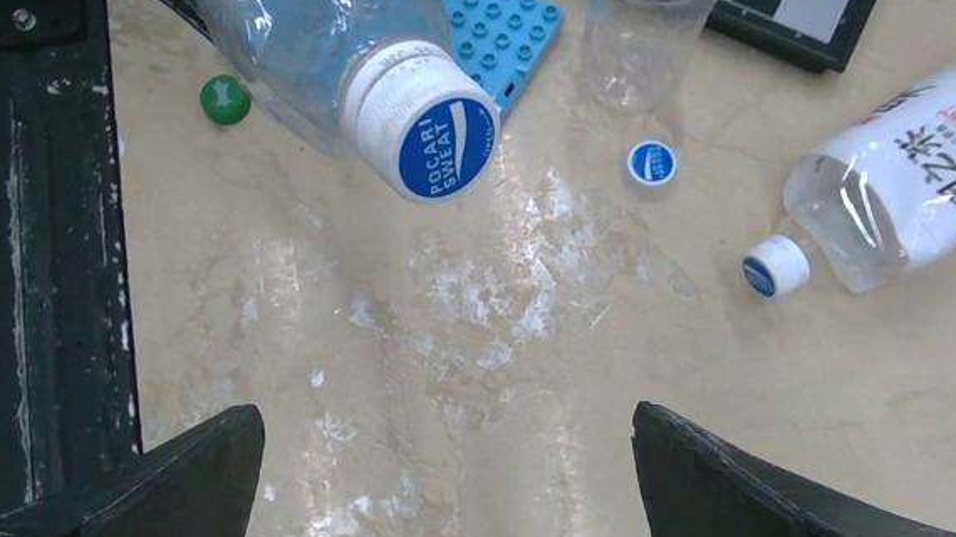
- Using column numbers that increase to the right, is the column of the loose blue cap seen at (653, 163) the bigger number compared with the loose green cap seen at (225, 98)?
= yes
- Suppose the loose green cap seen at (225, 98) leans over sideways onto the loose blue cap seen at (653, 163). Which side of the loose green cap seen at (225, 98) should be propped, left or right, camera's view?
= right
